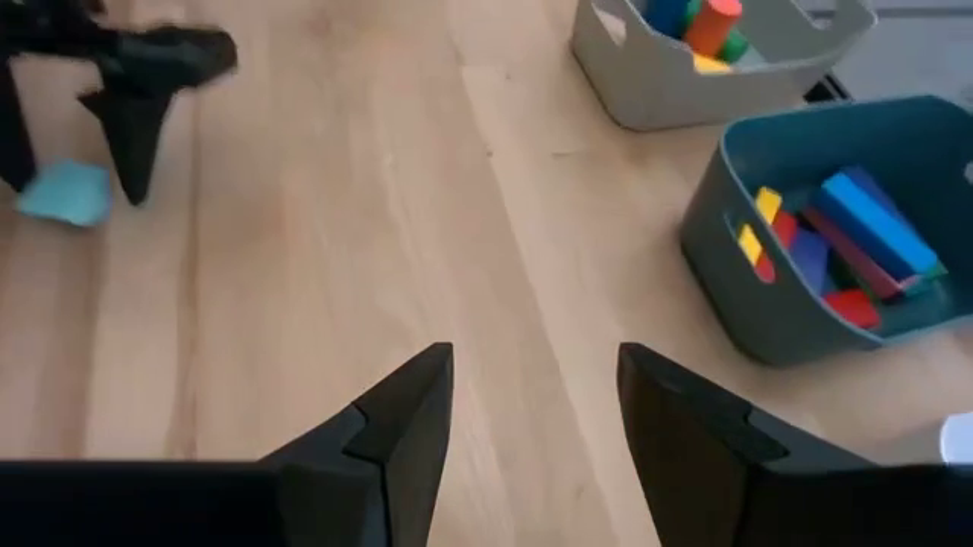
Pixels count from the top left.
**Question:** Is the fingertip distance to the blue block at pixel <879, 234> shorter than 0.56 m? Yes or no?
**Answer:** yes

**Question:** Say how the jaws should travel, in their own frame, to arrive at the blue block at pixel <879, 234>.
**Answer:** right 0.228 m, down 0.025 m, forward 0.191 m

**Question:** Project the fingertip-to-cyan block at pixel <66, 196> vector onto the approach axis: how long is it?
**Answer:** 0.168 m

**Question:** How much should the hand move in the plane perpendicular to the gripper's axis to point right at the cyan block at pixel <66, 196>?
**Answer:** left 0.242 m, up 0.003 m

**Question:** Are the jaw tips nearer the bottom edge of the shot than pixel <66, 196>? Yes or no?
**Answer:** yes

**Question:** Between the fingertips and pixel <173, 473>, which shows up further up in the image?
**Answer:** the fingertips

